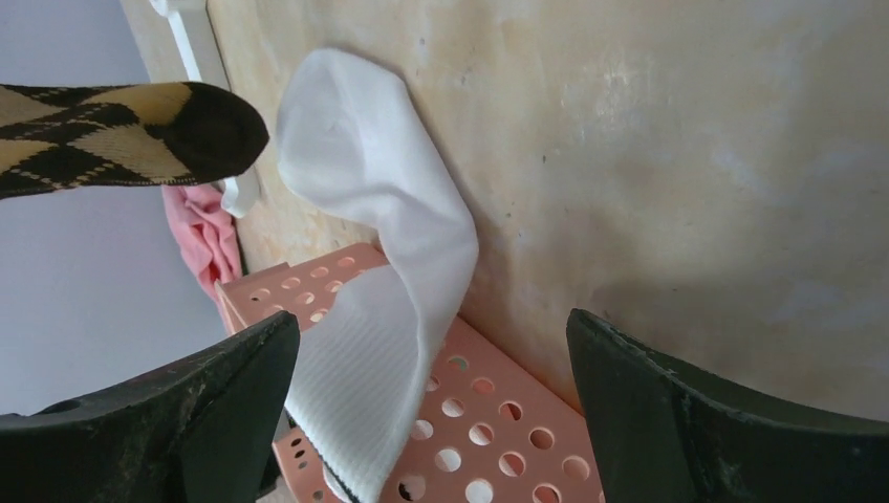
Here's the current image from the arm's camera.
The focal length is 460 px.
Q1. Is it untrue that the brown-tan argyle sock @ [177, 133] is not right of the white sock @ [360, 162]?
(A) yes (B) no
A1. (B)

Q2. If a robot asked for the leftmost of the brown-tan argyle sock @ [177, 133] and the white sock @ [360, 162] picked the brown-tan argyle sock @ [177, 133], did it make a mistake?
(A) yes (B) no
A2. (B)

